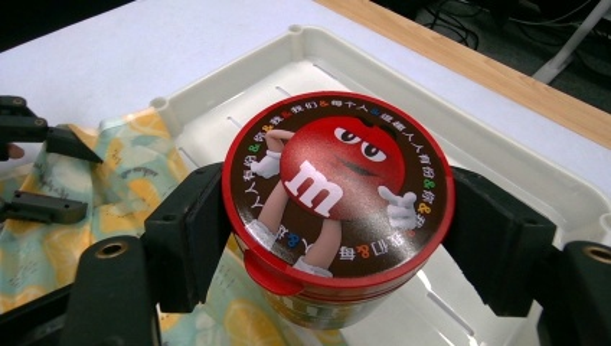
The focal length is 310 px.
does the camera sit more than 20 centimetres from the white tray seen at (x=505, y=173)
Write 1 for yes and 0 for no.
1
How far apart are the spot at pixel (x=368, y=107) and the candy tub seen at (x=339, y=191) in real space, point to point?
3.7 centimetres
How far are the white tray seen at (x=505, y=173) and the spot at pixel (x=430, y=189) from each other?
22.4 centimetres
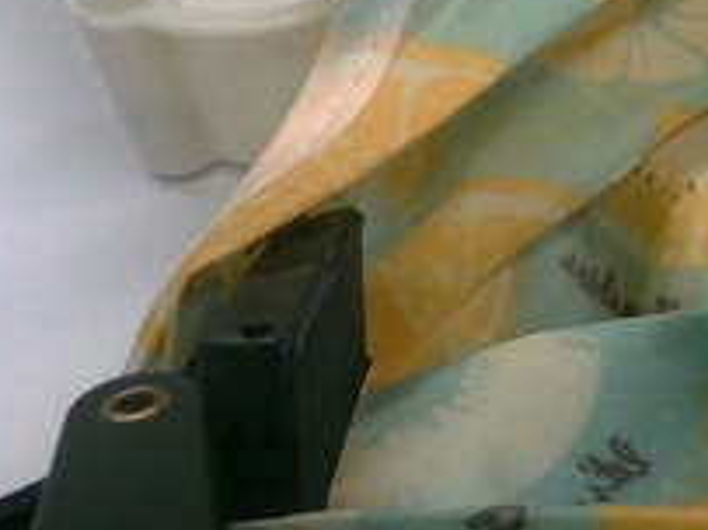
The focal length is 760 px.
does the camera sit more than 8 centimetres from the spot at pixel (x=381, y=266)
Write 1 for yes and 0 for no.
1
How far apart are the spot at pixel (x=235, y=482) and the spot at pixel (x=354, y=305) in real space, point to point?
2.4 centimetres
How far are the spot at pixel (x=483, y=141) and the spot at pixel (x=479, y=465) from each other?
4.4 centimetres
